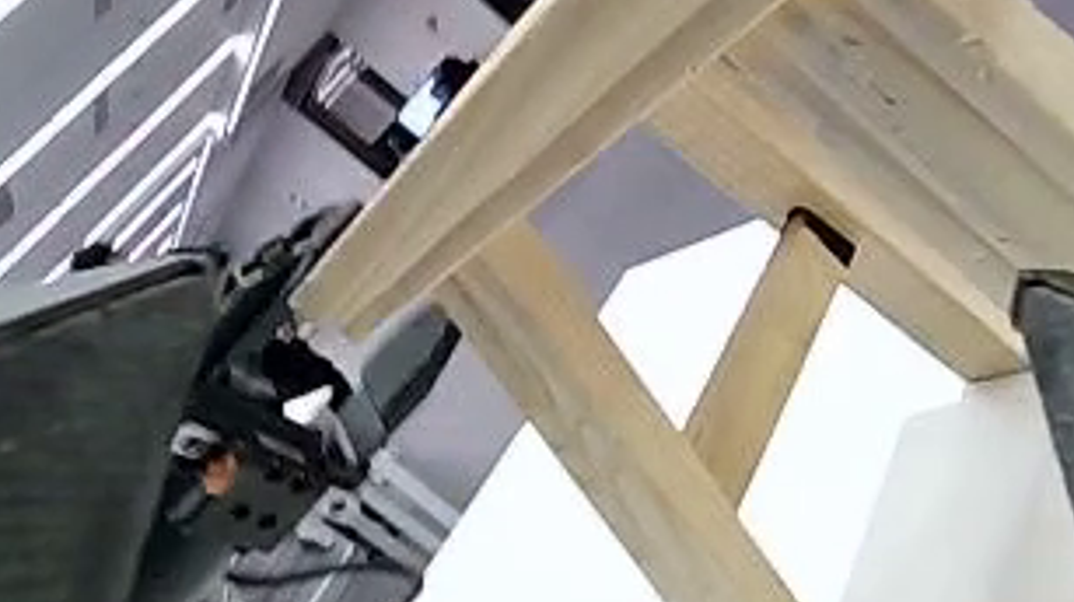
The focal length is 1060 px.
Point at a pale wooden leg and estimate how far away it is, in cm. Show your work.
Position in the image: (512, 299)
Opposite edges: (643, 569), (730, 504)
Size in pixels = sqrt((730 - 643)**2 + (569 - 504)**2) = 109 px
Real size ~ 3.0 cm
Distance = focal length * real size / size in pixels = 1060 * 3.0 / 109 = 29.2 cm
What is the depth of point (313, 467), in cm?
36.8
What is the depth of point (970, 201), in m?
0.20
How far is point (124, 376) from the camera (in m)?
0.08
